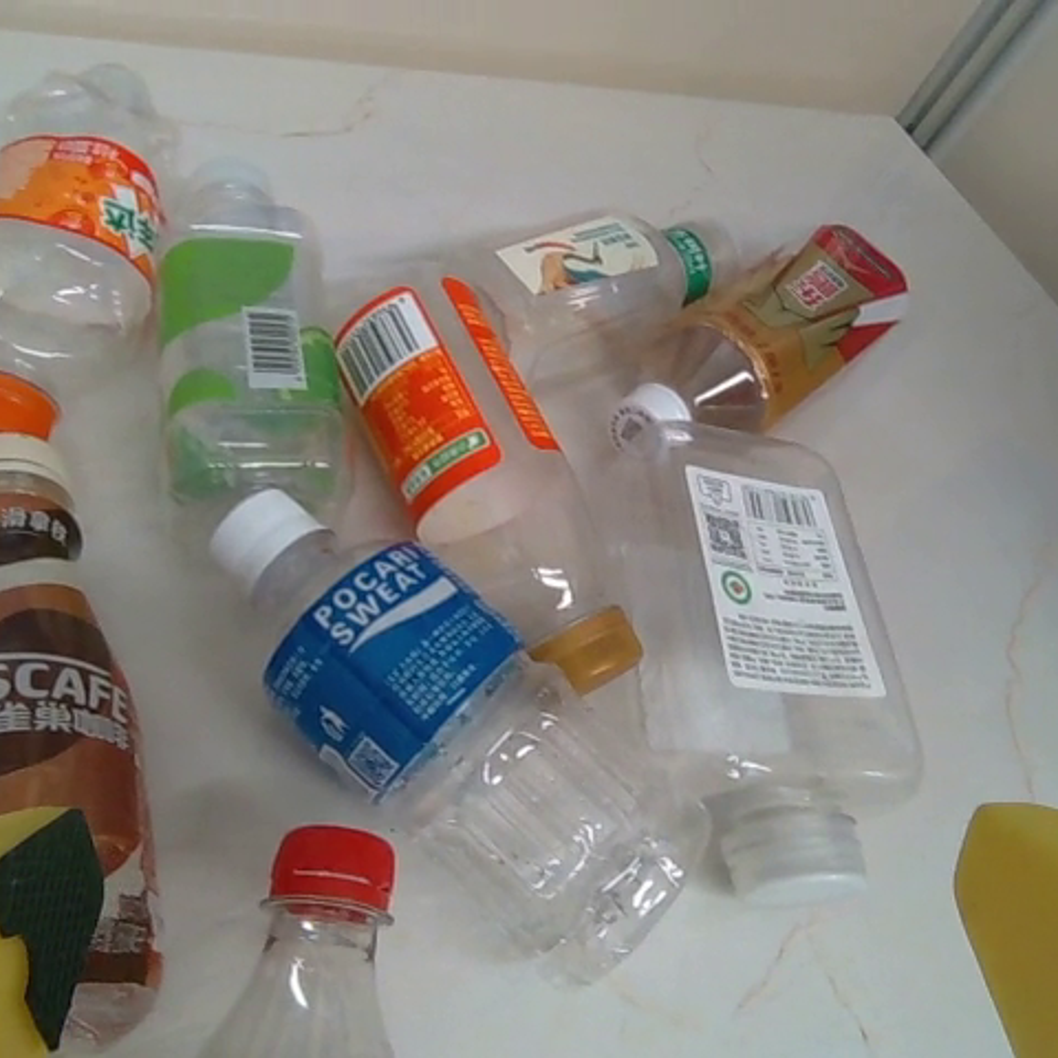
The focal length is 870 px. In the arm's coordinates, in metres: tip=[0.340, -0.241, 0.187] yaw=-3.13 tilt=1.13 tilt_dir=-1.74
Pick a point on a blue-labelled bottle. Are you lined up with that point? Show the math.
Blue-labelled bottle: pixel (402, 686)
Spot straight below the gripper: (325, 1019)
Error right in the picture: about 0.008 m
Error up in the picture: about 0.073 m
Picture right, in the arm's axes = (cos(yaw), sin(yaw)) = (cos(-3.13), sin(-3.13)) = (-1.000, -0.012)
Picture up, in the arm's axes = (-sin(yaw), cos(yaw)) = (0.012, -1.000)
Move = error right * picture right + error up * picture up = 0.008 * (-1.000, -0.012) + 0.073 * (0.012, -1.000) = (-0.007, -0.073) m
Goal = tip + move = (0.340, -0.241) + (-0.007, -0.073) = (0.333, -0.314) m
Length of the move = sqrt((-0.007)^2 + (-0.073)^2) = 0.073 m
Lined up (within 0.02 m)? 0.073 >= 0.02, so no
